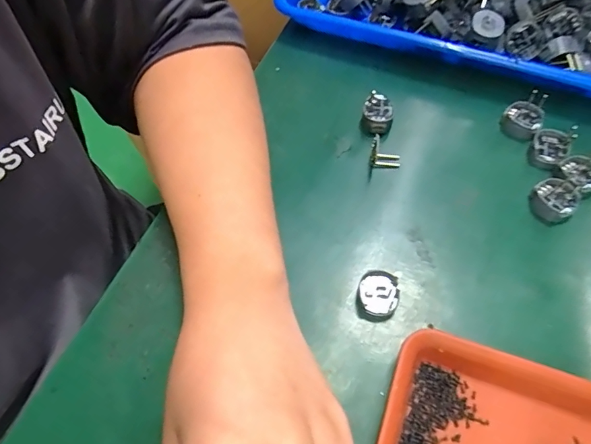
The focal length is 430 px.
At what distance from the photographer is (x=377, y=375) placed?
25.0 centimetres

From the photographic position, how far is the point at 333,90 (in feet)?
1.35

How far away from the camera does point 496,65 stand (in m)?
0.36

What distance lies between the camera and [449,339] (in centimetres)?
23.8

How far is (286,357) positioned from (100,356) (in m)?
0.12

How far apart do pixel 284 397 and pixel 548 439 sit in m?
0.15

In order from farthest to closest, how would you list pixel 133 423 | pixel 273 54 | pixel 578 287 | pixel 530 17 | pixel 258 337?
1. pixel 273 54
2. pixel 530 17
3. pixel 578 287
4. pixel 133 423
5. pixel 258 337

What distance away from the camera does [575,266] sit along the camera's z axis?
277 millimetres

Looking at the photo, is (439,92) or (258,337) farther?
(439,92)

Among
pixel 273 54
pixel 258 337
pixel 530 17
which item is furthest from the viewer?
pixel 273 54

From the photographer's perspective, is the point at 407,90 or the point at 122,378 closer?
the point at 122,378

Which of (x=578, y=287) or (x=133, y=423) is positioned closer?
(x=133, y=423)

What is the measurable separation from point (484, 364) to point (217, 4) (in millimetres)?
294

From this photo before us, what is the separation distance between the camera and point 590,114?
1.135 ft

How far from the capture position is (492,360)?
0.770 feet

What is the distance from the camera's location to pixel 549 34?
1.168 feet

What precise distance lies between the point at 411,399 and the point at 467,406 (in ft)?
0.10

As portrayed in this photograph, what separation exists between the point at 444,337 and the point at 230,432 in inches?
5.16

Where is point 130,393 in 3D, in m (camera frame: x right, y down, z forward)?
(-0.095, 0.098, 0.247)

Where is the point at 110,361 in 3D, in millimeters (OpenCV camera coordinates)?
(-110, 83, 256)

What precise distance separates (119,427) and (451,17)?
391mm

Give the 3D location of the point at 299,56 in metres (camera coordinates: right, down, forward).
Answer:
(0.004, -0.162, 0.425)

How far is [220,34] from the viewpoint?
0.997ft
